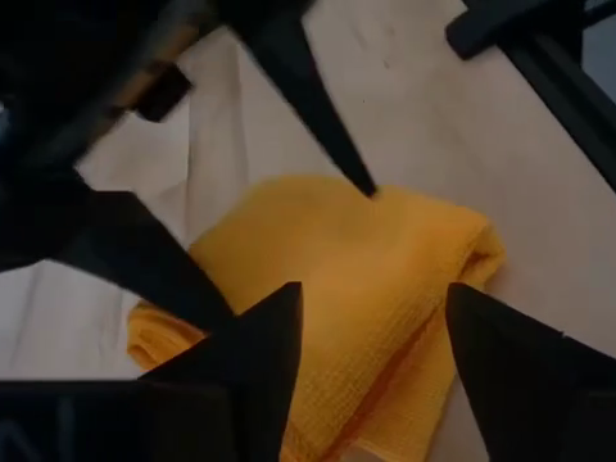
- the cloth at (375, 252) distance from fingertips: 47 mm
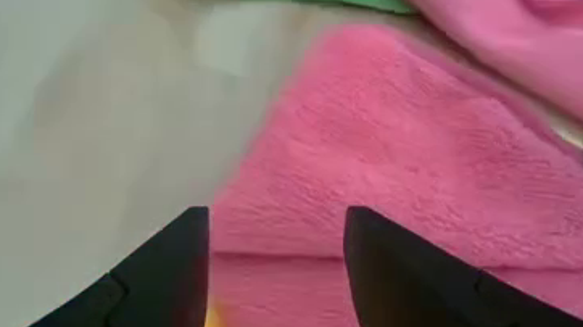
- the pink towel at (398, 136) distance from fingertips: 84 mm
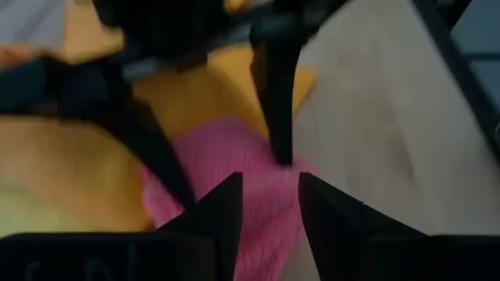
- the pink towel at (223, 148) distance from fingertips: 62 mm
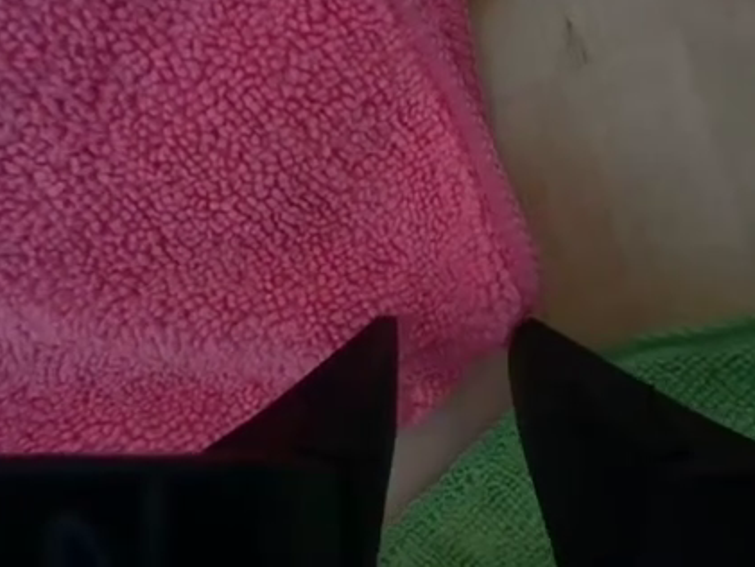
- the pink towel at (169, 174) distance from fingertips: 69 mm
